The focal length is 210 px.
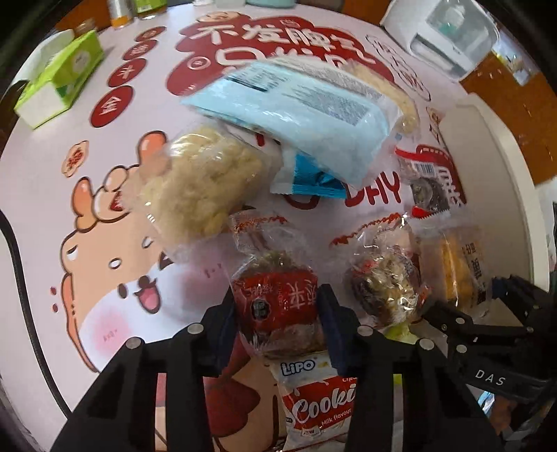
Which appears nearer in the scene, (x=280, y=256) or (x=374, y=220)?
(x=280, y=256)

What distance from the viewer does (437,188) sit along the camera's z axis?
0.535ft

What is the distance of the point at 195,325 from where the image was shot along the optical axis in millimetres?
80

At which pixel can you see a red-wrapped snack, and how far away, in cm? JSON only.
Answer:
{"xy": [279, 306], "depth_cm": 9.5}

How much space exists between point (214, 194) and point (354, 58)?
306mm

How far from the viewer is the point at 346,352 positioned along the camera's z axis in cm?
6.9

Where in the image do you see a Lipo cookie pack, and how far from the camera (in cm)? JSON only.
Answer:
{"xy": [316, 396], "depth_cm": 10.0}

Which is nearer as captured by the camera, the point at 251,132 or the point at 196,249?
the point at 196,249

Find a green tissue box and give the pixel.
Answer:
(62, 77)

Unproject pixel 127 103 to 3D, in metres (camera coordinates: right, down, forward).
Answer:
(-0.150, -0.133, 0.144)

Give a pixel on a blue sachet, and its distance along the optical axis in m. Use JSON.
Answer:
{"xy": [310, 180], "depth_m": 0.137}

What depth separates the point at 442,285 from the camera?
0.118 meters

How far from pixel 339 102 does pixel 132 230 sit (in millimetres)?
165

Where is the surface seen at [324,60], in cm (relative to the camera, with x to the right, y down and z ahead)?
(6.2, -22.8, 20.5)

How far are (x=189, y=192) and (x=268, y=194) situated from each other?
0.187 feet

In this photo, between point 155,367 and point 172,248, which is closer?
point 155,367

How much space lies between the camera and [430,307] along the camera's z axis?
11.7cm

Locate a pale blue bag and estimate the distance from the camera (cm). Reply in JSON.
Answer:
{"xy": [303, 115], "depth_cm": 11.3}

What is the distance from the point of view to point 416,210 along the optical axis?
0.154 metres

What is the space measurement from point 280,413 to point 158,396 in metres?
0.088

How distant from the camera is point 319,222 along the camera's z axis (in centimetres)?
14.9

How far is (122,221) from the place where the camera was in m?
0.123
